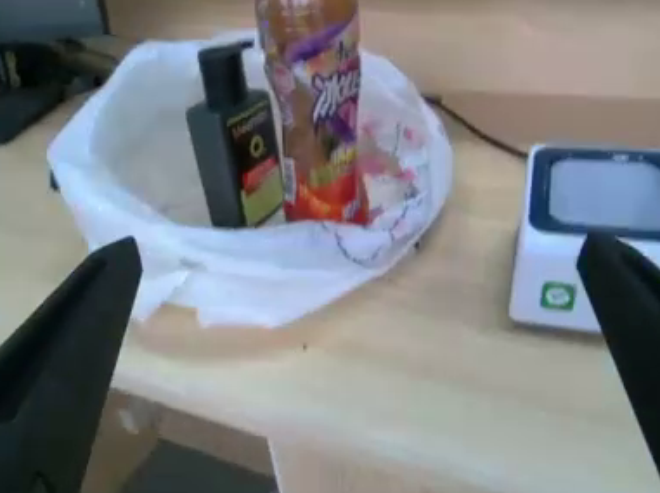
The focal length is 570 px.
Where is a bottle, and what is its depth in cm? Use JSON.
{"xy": [307, 7], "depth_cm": 32.4}
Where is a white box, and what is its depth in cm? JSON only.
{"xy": [614, 191], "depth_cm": 33.5}
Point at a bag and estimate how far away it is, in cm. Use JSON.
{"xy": [260, 275], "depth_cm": 36.0}
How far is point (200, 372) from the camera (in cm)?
34.1
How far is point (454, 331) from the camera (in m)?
0.344
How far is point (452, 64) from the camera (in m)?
0.657
